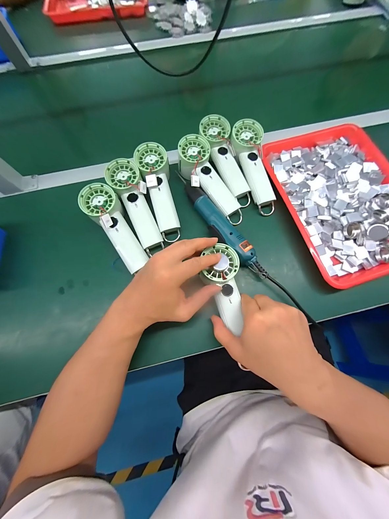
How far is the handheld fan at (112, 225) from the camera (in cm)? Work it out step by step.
Endpoints: (85, 186), (145, 264)
Actual size ≈ 17.8 cm
Size in the image = √((145 - 85)² + (264 - 186)²) = 98 px
Focal length ≈ 190 px
Distance from the camera = focal length × actual size / size in the image = 190 × 17.8 / 98 = 34.5 cm
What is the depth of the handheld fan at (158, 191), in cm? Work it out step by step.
Endpoints: (144, 143), (179, 239)
Actual size ≈ 20.2 cm
Size in the image = √((179 - 144)² + (239 - 143)²) = 102 px
Distance from the camera = focal length × actual size / size in the image = 190 × 20.2 / 102 = 37.6 cm
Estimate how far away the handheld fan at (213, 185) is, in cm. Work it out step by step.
Endpoints: (188, 134), (233, 225)
Actual size ≈ 20.8 cm
Size in the image = √((233 - 188)² + (225 - 134)²) = 102 px
Distance from the camera = focal length × actual size / size in the image = 190 × 20.8 / 102 = 38.7 cm
